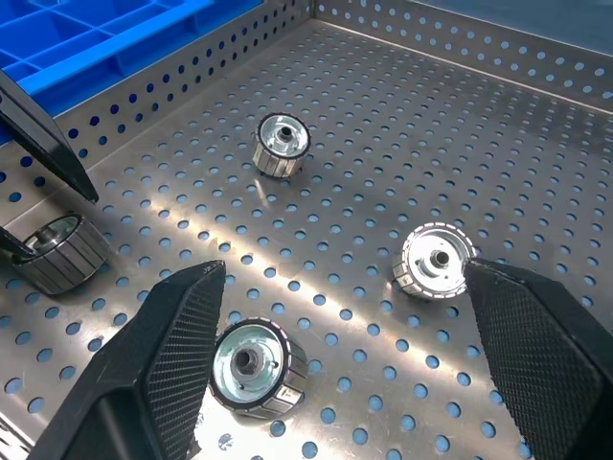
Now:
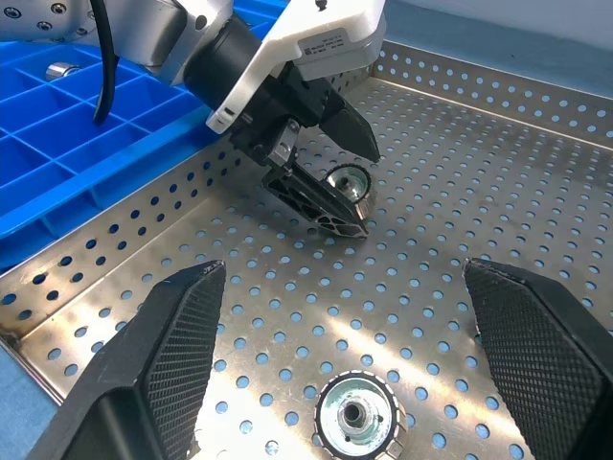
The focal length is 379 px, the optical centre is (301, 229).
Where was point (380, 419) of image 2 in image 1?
[275, 364]
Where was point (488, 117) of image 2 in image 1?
[431, 61]
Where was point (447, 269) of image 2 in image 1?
[371, 215]
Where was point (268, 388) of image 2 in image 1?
hidden
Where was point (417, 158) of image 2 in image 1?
[352, 103]
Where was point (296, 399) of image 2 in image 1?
hidden
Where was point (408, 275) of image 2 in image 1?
[330, 222]
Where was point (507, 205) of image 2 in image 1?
[440, 150]
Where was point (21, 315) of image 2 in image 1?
out of view
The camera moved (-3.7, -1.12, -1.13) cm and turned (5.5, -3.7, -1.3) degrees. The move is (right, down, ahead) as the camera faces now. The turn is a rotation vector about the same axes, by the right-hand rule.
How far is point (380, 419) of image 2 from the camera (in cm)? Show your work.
In image 1: (275, 364)
Lens distortion: small
Without the rotation = (275, 364) rotated by (-5.5, 3.7, 1.3) degrees = (295, 406)
Shift in x = 295 − 380 = -85 px
Pixels from centre = 295 − 301 = -6 px
Depth = (focal length × move right − pixels from centre × move ahead) / shift = (379 × (-3.7) − (-6) × (-1.13)) / (-85) = (-1402.3 − 6.78) / (-85) = -1409.08 / (-85) = 16.6 cm
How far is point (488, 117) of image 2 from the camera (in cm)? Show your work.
In image 1: (431, 61)
Lens distortion: small
Without the rotation = (431, 61) rotated by (-5.5, 3.7, 1.3) degrees = (457, 103)
Shift in x = 457 − 488 = -31 px
Pixels from centre = 457 − 301 = 156 px
Depth = (focal length × move right − pixels from centre × move ahead) / shift = (379 × (-3.7) − 156 × (-1.13)) / (-31) = (-1402.3 − (-176.28)) / (-31) = -1226.02 / (-31) = 39.5 cm
